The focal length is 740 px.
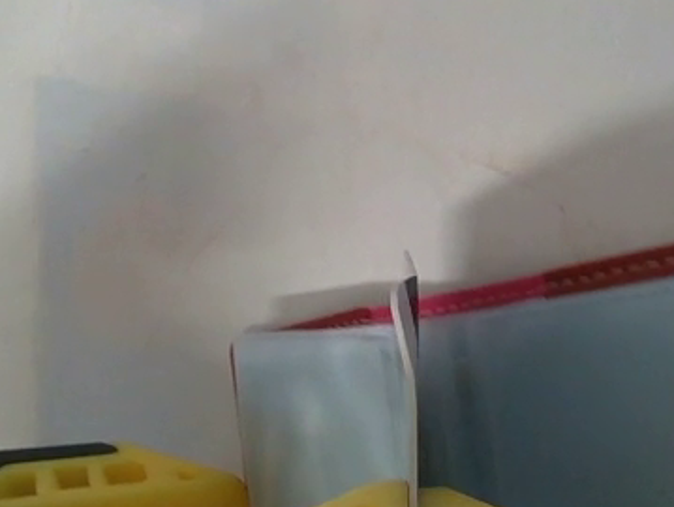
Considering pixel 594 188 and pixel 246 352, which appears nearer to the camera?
pixel 594 188

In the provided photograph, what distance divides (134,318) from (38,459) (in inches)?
2.74

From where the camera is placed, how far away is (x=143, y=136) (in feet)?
0.82

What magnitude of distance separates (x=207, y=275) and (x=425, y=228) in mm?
87

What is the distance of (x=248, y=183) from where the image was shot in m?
0.20

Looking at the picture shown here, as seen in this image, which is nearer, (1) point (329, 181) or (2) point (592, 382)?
(2) point (592, 382)

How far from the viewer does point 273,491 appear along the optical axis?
0.563 ft

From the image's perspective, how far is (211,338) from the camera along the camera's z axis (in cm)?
21.2

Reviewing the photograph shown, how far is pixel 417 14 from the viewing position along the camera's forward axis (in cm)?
15.0

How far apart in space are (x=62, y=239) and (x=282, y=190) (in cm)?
15.3

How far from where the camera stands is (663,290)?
4.19 inches

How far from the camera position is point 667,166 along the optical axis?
10.7 cm

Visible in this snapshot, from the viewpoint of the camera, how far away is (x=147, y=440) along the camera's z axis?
24.1cm

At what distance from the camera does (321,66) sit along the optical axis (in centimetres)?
17.5

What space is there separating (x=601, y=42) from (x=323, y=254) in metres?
0.08

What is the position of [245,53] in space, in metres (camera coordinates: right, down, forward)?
(-0.024, -0.054, 0.202)

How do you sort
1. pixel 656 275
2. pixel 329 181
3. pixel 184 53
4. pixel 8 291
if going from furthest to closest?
pixel 8 291
pixel 184 53
pixel 329 181
pixel 656 275

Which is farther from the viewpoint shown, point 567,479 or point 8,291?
point 8,291

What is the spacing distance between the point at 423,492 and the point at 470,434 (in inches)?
1.95

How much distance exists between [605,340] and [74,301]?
231 millimetres

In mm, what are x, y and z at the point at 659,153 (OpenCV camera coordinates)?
(49, -15, 108)

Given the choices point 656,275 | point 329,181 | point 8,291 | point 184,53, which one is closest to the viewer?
point 656,275

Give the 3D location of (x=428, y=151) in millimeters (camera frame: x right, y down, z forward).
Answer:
(19, -20, 147)
